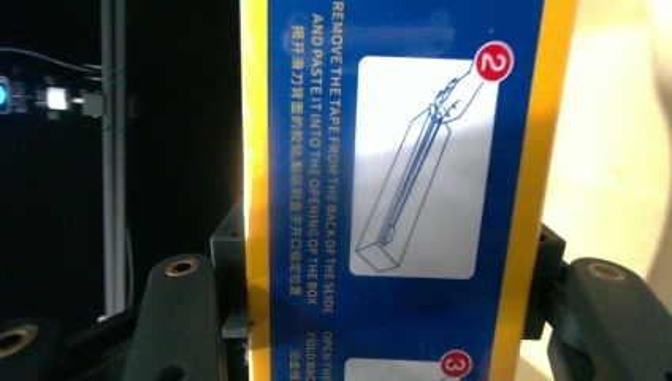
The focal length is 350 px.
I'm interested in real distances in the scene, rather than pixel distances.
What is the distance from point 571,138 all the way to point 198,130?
0.75 metres

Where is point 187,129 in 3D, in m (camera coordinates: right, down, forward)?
(-0.340, -0.140, 0.792)

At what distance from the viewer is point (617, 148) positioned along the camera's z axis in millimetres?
212

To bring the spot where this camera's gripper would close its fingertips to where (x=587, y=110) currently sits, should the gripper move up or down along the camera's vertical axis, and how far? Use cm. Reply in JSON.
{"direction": "up", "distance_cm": 6.0}

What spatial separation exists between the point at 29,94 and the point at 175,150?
0.28m

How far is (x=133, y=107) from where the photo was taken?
2.412 feet

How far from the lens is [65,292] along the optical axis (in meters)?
0.78

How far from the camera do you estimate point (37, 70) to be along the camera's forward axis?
66.4 centimetres

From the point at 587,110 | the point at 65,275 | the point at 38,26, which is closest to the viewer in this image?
the point at 587,110

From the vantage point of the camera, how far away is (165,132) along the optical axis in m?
0.78

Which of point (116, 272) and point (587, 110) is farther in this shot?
point (116, 272)

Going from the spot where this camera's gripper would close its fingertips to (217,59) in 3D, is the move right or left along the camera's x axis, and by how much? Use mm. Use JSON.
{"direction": "left", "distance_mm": 275}

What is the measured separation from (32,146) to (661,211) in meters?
0.94

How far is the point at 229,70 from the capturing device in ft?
2.59

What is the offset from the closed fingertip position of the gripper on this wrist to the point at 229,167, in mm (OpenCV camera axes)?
(-270, -62, 733)

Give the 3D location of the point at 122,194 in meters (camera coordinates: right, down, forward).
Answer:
(-0.476, 0.010, 0.767)

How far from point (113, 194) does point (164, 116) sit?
0.676 feet

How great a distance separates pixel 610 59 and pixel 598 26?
25 millimetres

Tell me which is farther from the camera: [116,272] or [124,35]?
[116,272]

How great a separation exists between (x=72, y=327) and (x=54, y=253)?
19.2cm

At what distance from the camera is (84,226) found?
2.484ft

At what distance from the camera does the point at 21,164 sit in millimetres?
688

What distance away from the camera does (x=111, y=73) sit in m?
0.70

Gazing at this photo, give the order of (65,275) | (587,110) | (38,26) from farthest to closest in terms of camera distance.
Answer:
(65,275), (38,26), (587,110)

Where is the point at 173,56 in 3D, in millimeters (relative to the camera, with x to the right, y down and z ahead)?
(-352, -290, 744)

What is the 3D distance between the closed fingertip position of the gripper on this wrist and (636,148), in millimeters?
196
